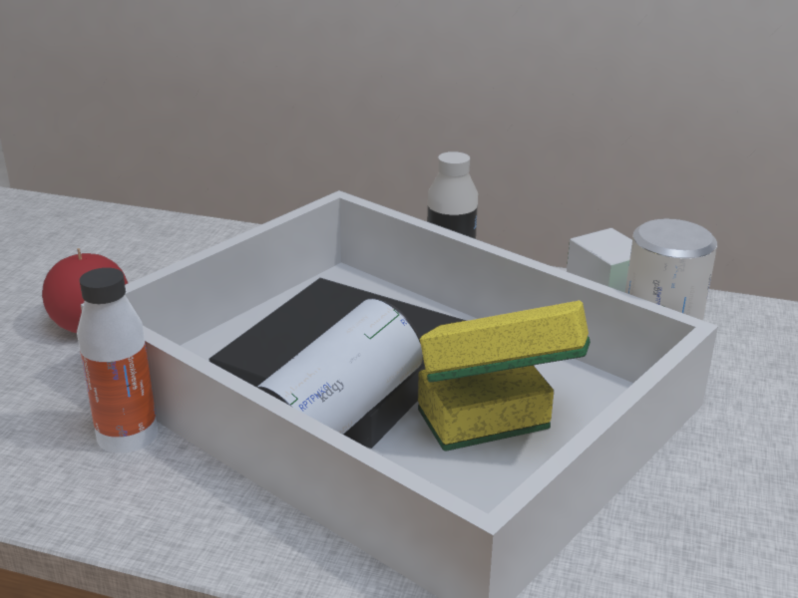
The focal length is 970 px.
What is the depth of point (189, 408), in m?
0.724
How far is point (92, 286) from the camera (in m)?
0.672
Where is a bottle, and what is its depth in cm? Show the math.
Pixel: (115, 364)
Endpoints: (99, 268), (130, 452)
Span in pixels = sqrt((130 - 99)^2 + (452 - 268)^2) = 187 px
Physical span: about 14.3 cm
Depth = focal length * physical span / span in pixels = 970 * 14.3 / 187 = 74.2 cm
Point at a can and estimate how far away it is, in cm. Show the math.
Pixel: (349, 366)
Endpoints: (319, 336), (374, 405)
Span in pixels = sqrt((374 - 319)^2 + (405 - 336)^2) = 88 px
Physical span: about 6.4 cm
Depth = focal length * physical span / span in pixels = 970 * 6.4 / 88 = 70.5 cm
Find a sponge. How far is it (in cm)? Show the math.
Pixel: (485, 407)
Endpoints: (419, 411), (552, 406)
Span in pixels = sqrt((552 - 419)^2 + (411 - 406)^2) = 133 px
Physical span: about 10.2 cm
Depth = focal length * physical span / span in pixels = 970 * 10.2 / 133 = 74.4 cm
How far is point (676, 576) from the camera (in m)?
0.626
